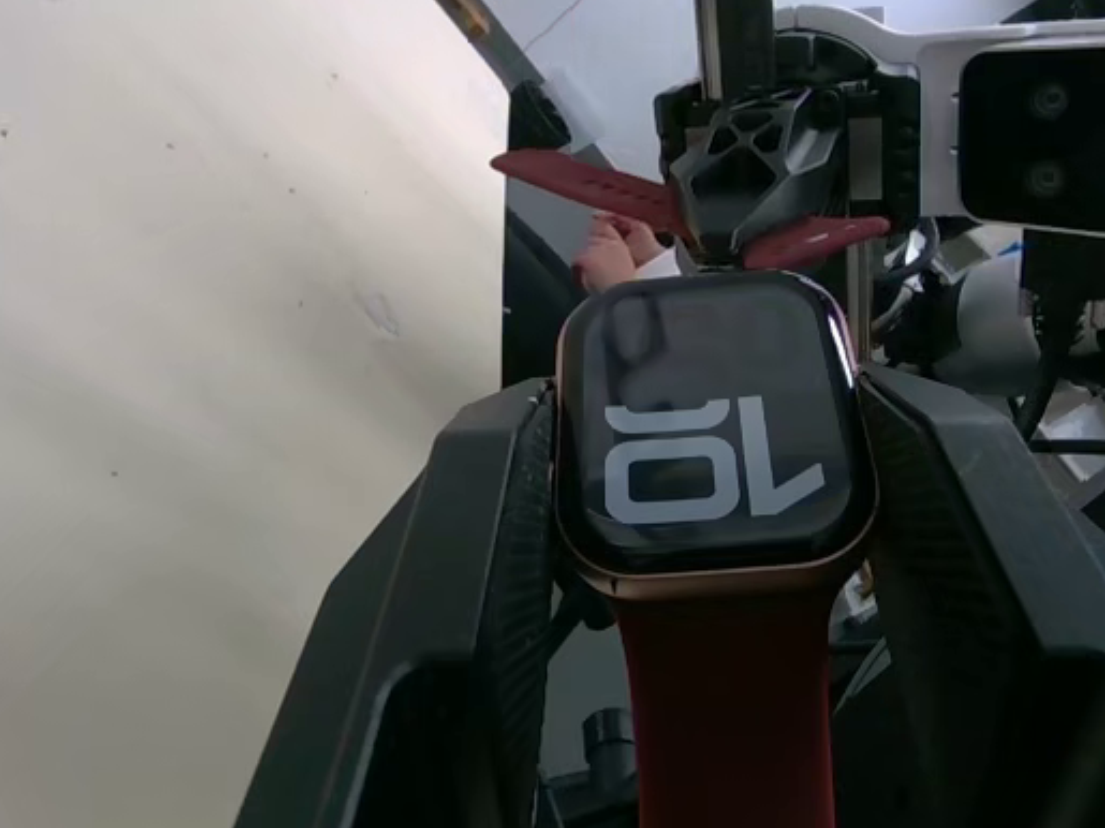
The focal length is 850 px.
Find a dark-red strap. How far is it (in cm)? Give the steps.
Pixel: (728, 672)
Opposite edges: (634, 716), (827, 712)
Size in pixels = sqrt((827 - 634)^2 + (716 - 712)^2) = 193 px
Physical size ≈ 2.1 cm
Depth = focal length * physical size / size in pixels = 850 * 2.1 / 193 = 9.2 cm
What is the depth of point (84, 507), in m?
0.17
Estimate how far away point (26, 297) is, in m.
0.18
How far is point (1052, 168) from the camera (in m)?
0.18
